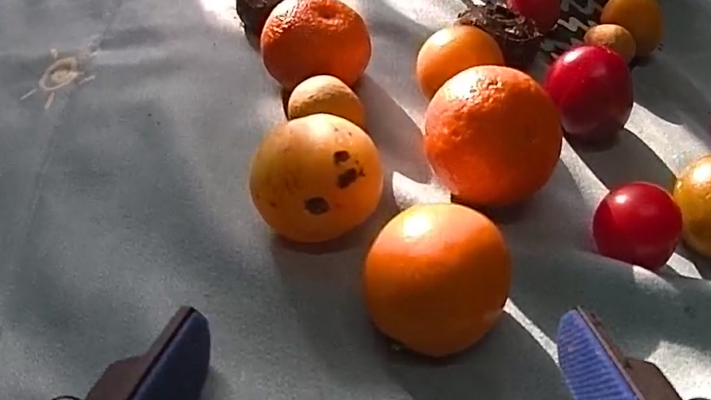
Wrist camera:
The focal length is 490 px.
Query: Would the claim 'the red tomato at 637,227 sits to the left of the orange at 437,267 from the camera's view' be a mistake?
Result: Yes.
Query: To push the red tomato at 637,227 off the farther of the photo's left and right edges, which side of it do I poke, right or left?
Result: Right.
